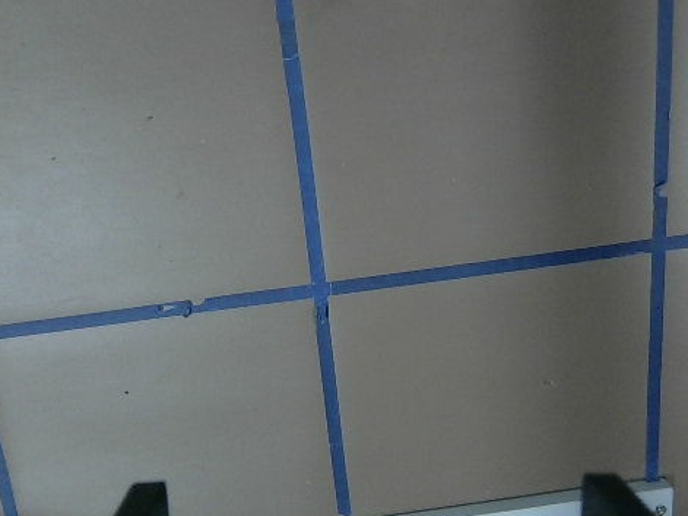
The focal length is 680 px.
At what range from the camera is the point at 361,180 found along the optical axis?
17.69 inches

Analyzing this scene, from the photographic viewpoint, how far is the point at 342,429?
504 mm

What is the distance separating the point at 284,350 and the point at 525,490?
222 mm

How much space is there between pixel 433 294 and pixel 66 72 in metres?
0.280

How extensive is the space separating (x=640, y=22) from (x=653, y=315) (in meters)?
0.203

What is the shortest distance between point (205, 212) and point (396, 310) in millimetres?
149

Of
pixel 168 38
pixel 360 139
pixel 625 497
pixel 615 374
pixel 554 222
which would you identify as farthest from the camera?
pixel 615 374

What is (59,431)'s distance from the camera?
1.590ft

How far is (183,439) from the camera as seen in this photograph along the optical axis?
495mm

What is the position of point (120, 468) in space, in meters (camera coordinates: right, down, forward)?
(-0.165, 0.155, 0.498)

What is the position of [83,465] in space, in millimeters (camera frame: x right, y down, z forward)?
(-191, 152, 495)

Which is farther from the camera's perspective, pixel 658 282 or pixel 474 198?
pixel 658 282

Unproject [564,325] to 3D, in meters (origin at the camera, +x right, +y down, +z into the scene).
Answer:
(0.158, 0.048, 0.494)

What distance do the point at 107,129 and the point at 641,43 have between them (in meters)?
0.345

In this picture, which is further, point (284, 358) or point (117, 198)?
point (284, 358)

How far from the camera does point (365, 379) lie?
49.3 cm

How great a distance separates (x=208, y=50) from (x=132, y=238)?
0.435ft

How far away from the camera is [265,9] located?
0.412 metres

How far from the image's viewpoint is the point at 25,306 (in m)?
0.454

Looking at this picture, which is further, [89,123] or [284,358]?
[284,358]

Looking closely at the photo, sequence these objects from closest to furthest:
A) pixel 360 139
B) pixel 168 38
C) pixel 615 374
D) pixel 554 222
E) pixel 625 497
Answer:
pixel 625 497 → pixel 168 38 → pixel 360 139 → pixel 554 222 → pixel 615 374

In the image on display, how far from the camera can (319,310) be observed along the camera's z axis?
47.4 centimetres

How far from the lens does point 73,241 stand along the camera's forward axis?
17.47 inches
